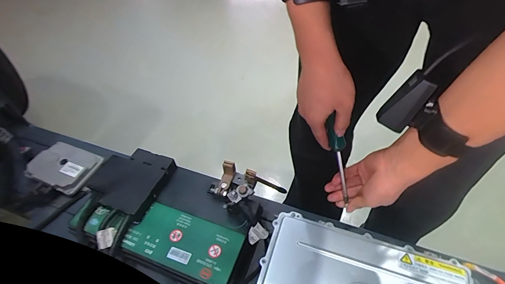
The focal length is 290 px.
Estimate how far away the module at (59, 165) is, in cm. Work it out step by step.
Edges: (25, 174), (103, 158)
True size ≈ 19.7 cm
Size in pixels = sqrt((103 - 25)^2 + (174 - 158)^2) = 80 px
Depth = focal length * true size / size in pixels = 290 * 19.7 / 80 = 71.4 cm
